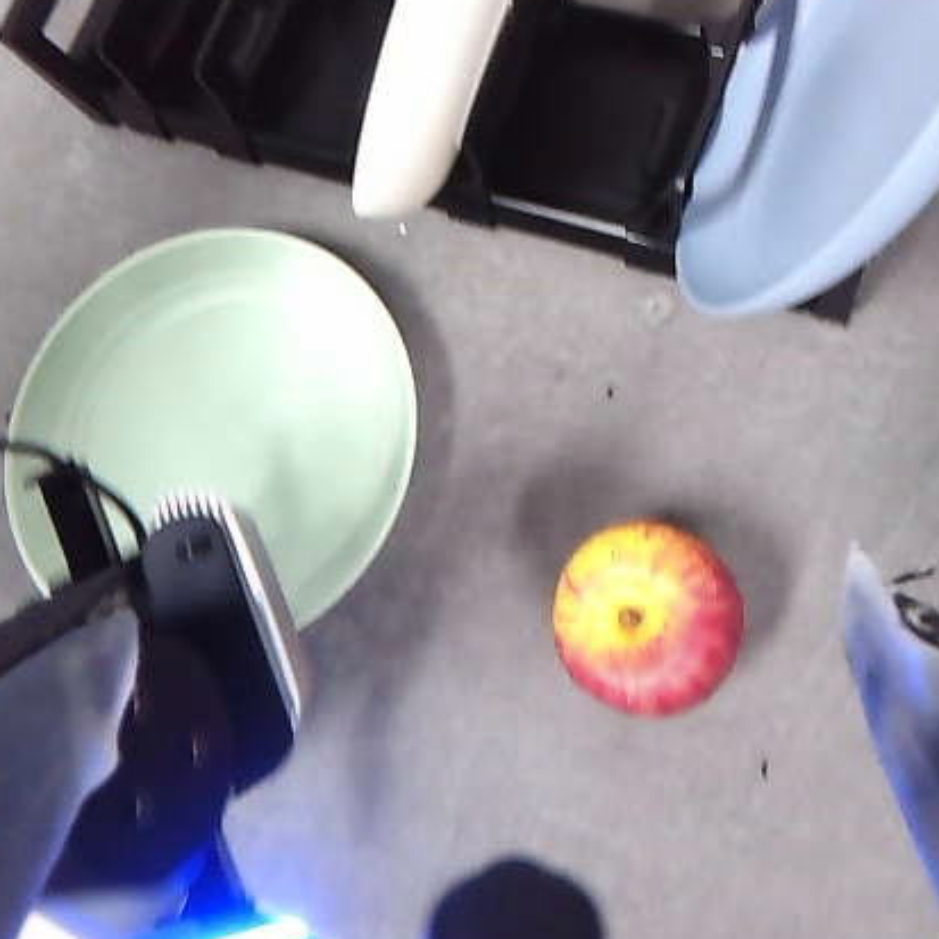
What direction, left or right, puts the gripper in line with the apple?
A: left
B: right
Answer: B
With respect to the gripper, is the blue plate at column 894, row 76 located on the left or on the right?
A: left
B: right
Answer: B
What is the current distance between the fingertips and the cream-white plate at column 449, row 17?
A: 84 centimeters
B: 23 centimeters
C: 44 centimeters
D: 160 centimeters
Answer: B
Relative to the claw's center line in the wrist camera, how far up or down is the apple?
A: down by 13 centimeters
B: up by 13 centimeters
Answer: A
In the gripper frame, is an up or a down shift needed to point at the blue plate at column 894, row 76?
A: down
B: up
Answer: B
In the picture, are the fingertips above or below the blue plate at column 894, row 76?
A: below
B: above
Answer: A
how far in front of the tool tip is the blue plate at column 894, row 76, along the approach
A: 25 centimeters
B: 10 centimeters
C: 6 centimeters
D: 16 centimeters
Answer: A
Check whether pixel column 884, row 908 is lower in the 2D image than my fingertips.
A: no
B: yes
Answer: B
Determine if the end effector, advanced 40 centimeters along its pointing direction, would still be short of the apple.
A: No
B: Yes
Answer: A
